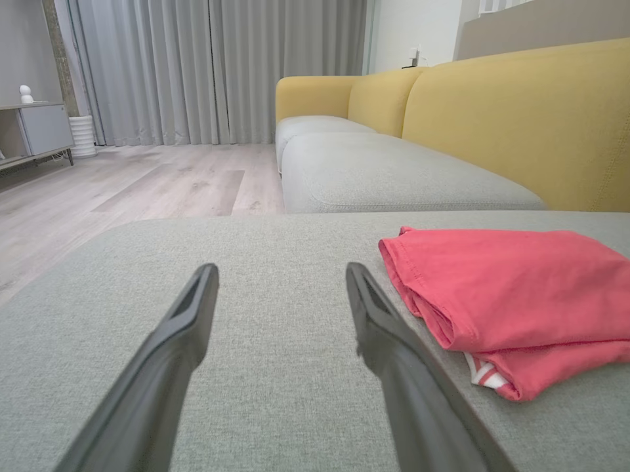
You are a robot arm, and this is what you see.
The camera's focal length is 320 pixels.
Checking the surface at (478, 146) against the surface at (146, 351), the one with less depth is the surface at (146, 351).
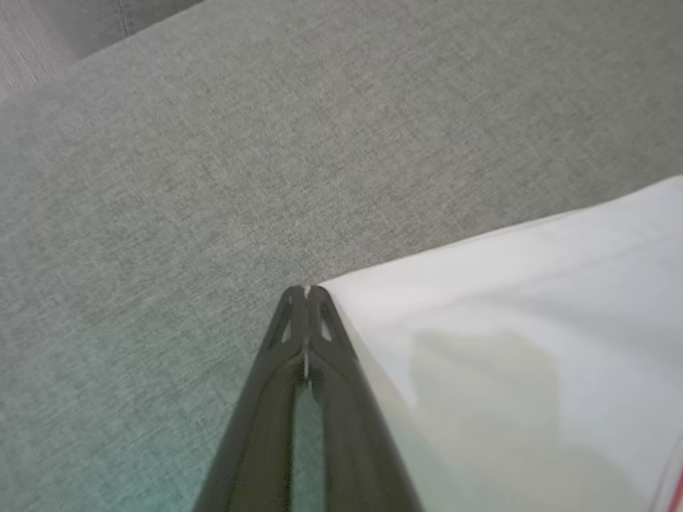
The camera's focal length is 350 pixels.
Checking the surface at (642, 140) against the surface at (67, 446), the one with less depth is the surface at (67, 446).
